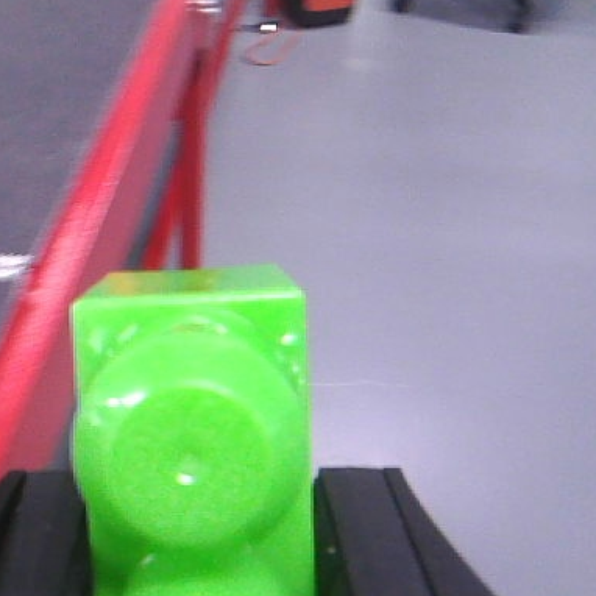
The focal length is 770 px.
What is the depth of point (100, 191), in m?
0.657
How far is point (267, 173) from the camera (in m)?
1.957
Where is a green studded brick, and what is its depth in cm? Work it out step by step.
Pixel: (191, 414)
Endpoints: (79, 492), (310, 485)
Apparent size = √((310 − 79)² + (492 − 485)²) = 231 px
Actual size ≈ 3.1 cm
Depth = focal length × actual size / apparent size = 770 × 3.1 / 231 = 10.3 cm
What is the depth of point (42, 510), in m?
0.104
